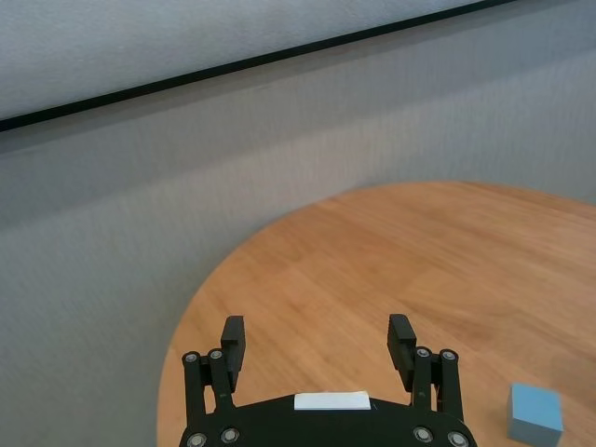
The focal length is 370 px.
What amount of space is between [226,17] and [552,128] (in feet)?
2.30

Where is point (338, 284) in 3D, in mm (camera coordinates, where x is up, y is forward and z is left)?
(-70, 448, -55)

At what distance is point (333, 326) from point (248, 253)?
7.49 inches

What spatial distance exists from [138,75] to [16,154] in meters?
0.17

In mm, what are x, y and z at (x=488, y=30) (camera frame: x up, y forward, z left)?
(319, 586, -315)

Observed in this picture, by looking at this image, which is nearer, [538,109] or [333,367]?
[333,367]

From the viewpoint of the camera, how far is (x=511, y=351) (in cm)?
33.4

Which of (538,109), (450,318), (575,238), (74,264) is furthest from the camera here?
(538,109)

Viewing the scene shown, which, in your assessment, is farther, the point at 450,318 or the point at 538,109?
the point at 538,109

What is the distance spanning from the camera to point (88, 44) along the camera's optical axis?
0.39 meters

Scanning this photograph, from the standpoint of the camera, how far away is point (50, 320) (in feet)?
1.80

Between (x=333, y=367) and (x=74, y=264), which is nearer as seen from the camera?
(x=333, y=367)

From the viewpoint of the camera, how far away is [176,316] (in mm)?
630

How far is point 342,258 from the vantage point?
0.49m

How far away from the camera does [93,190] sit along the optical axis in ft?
1.59

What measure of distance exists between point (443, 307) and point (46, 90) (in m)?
0.49

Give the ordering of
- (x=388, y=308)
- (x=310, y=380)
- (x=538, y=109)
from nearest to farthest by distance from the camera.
(x=310, y=380) → (x=388, y=308) → (x=538, y=109)

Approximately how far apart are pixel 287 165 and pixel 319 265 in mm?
178

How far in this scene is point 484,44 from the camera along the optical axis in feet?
1.96

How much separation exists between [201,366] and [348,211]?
1.523ft

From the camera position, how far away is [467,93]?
63.3 cm

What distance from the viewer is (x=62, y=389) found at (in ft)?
2.02

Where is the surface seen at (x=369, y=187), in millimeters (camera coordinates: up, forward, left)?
(69, 633, -131)
